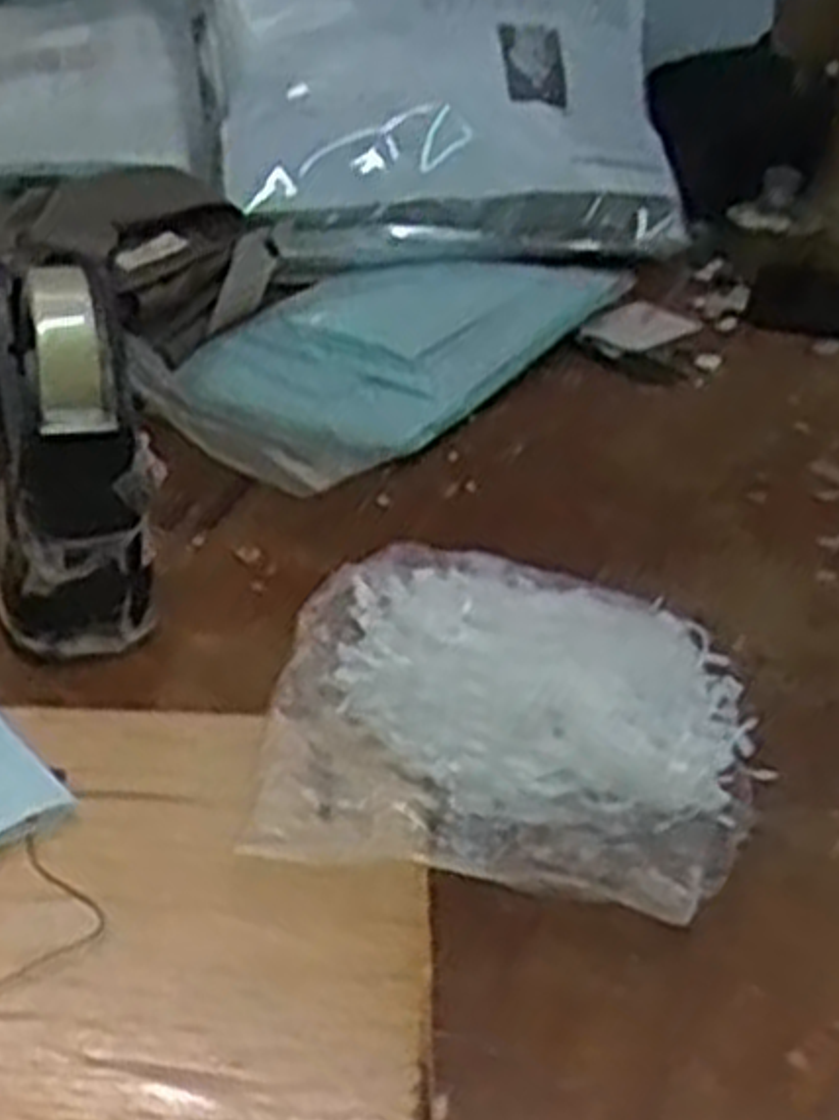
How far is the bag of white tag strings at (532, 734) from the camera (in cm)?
57.1
